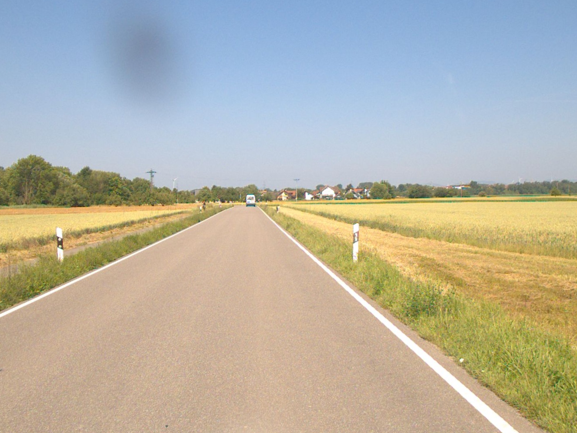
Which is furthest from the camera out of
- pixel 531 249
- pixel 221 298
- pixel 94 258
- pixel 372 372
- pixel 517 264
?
pixel 531 249

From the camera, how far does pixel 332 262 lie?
17549 millimetres

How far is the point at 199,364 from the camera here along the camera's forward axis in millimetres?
6591

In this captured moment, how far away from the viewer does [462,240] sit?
31.5 meters

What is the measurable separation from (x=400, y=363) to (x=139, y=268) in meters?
11.5

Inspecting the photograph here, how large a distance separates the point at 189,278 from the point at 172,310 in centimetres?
424

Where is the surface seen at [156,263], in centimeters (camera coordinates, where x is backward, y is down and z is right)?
(-1833, 117, -346)

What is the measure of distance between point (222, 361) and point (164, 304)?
13.5ft

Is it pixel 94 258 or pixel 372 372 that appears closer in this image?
pixel 372 372

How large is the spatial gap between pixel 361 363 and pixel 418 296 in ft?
8.73

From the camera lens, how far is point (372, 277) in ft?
42.7

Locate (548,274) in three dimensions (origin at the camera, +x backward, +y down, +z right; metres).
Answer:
(-19.60, 1.52, 7.18)

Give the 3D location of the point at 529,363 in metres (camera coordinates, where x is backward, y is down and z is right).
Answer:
(-6.15, 1.21, 2.08)

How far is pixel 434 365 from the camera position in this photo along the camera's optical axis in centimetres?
672

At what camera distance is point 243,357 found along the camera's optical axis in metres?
7.00

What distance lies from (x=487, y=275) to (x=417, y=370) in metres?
13.7

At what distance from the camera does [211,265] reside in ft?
55.6

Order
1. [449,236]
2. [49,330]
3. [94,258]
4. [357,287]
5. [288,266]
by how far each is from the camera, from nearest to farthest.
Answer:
[49,330] → [357,287] → [288,266] → [94,258] → [449,236]

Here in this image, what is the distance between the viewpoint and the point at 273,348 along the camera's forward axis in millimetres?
7391

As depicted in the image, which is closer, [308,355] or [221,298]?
[308,355]

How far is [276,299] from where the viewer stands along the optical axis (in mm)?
11090

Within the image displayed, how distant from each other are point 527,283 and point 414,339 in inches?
437

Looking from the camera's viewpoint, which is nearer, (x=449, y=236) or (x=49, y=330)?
(x=49, y=330)
